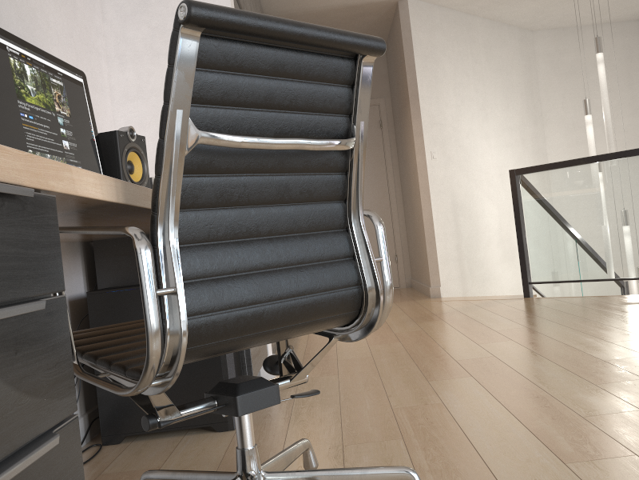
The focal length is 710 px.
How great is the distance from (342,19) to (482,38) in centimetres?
148

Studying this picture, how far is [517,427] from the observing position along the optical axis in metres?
2.08

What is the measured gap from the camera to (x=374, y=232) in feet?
25.8

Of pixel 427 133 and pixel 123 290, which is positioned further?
pixel 427 133

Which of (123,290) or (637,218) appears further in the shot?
(637,218)

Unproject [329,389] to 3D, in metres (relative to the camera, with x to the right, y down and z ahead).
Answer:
(0.04, 0.61, 2.94)

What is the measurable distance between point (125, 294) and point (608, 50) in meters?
7.05

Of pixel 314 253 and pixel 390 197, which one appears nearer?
pixel 314 253

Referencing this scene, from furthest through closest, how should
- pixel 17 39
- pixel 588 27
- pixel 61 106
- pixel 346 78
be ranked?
pixel 588 27, pixel 61 106, pixel 17 39, pixel 346 78

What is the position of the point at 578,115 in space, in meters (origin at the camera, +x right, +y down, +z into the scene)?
(2.91, -1.40, 7.84)

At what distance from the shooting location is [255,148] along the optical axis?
1182 millimetres

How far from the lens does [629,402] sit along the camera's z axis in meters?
2.20

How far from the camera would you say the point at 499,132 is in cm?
718

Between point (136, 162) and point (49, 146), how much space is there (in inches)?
21.6

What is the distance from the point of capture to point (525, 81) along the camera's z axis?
7.65 metres

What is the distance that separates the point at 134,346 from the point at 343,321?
16.2 inches

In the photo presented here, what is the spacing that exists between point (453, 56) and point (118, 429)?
5265 millimetres

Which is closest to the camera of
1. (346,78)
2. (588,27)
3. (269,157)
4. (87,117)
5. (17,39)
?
(269,157)

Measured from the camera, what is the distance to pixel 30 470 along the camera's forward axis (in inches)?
30.1

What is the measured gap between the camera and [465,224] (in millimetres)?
6612

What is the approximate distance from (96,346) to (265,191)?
0.44 meters

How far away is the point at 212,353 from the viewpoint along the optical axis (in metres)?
1.23

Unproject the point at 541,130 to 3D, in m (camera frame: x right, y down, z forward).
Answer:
(2.48, -1.22, 7.81)
